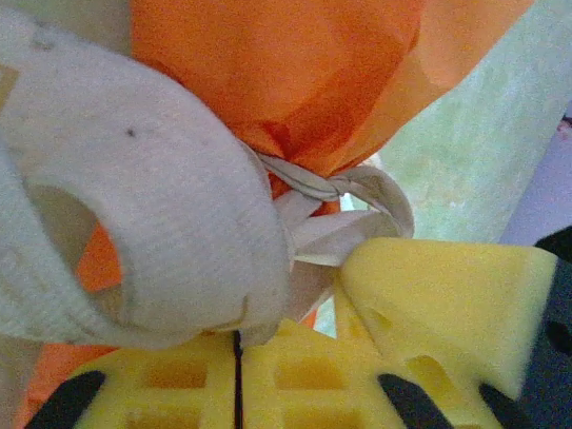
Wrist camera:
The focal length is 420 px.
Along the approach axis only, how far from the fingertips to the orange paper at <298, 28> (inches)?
0.8

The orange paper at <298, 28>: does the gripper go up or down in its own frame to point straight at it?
up

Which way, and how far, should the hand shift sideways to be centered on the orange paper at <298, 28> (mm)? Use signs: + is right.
12

